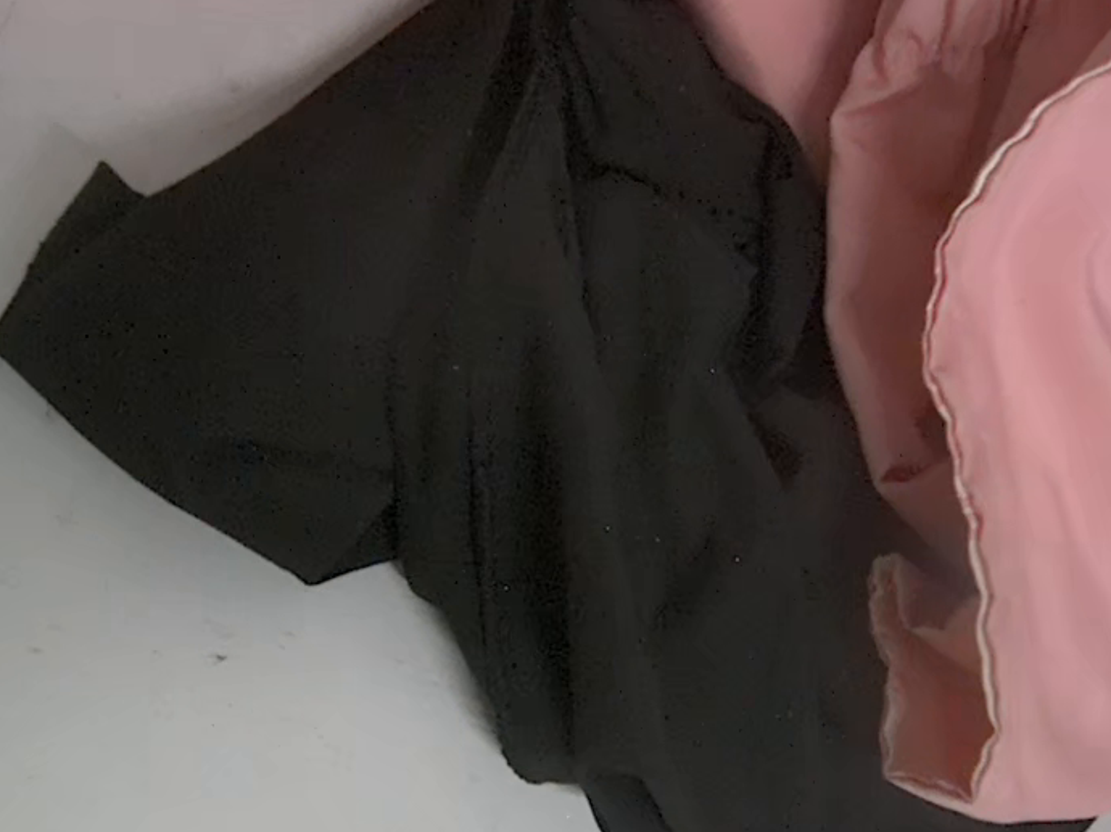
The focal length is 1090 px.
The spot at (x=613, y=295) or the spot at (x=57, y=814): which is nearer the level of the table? spot at (x=57, y=814)
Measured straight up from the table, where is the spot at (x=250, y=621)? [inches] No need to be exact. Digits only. 0
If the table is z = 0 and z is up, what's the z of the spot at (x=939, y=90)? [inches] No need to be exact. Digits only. 3
